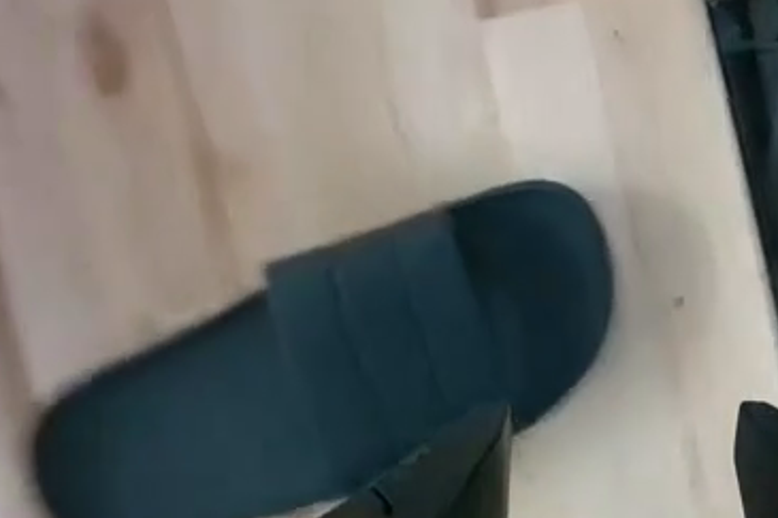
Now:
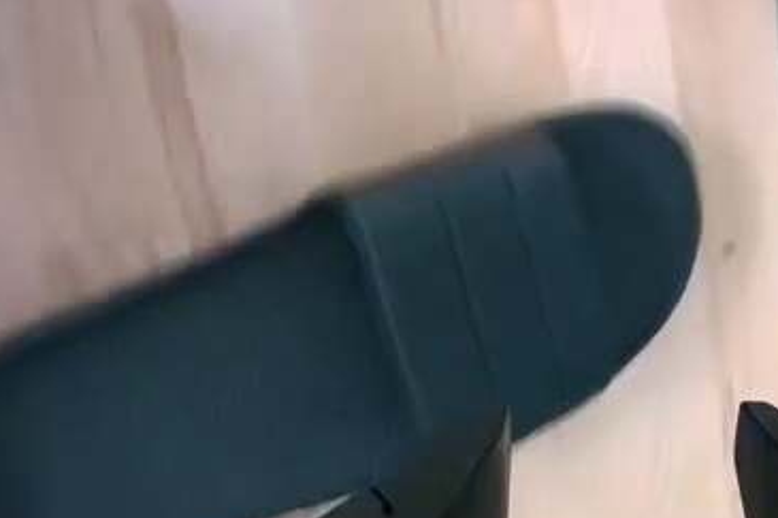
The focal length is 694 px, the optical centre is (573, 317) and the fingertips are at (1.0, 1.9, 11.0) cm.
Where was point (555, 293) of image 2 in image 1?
[447, 337]
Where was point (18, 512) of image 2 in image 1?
[100, 501]
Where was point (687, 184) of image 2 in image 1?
[599, 241]
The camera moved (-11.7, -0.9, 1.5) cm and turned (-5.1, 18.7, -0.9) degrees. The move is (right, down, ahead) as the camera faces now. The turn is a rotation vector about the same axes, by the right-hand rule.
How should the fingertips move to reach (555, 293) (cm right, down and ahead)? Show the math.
Same point in image 1: (447, 337)
Lens distortion: small
With the camera's turn undone = (447, 337) rotated by (5.1, -18.7, 0.9) degrees = (188, 269)
Disparity in x = 188 - 555 = -367 px
Pixels from centre = 188 - 573 = -385 px
Depth = (focal length * move right - pixels from centre * move ahead) / disparity = (694 * (-11.7) - (-385) * 1.5) / (-367) = (-8119.8 - (-577.5)) / (-367) = -7542.3 / (-367) = 20.6 cm
Right of the camera = (x - centre x) * depth / focal length = (555 - 573) * 20.6 / 694 = -0.5 cm
Down from the camera = (y - centre y) * depth / focal length = (293 - 317) * 20.6 / 694 = -0.7 cm
Offset = (right, down, depth) - fingertips = (-0.5, -0.7, 20.6) - (1.0, 1.9, 11.0) = (-1.5, -2.6, 9.6) cm
If I closed now, would that point be between the fingertips? no
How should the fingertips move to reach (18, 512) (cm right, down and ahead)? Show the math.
Same point in image 1: (100, 501)
Lens distortion: small
With the camera's turn undone = (100, 501) rotated by (5.1, -18.7, 0.9) degrees = (-331, 478)
Disparity in x = -331 - 18 = -349 px
Pixels from centre = -331 - 573 = -904 px
Depth = (focal length * move right - pixels from centre * move ahead) / disparity = (694 * (-11.7) - (-904) * 1.5) / (-349) = (-8119.8 - (-1356)) / (-349) = -6763.8 / (-349) = 19.4 cm
Right of the camera ~ -15.8 cm
Down from the camera ~ 5.5 cm
Offset = (right, down, depth) - fingertips = (-15.8, 5.5, 19.4) - (1.0, 1.9, 11.0) = (-16.8, 3.6, 8.4) cm
If I closed now, would that point be between the fingertips? no
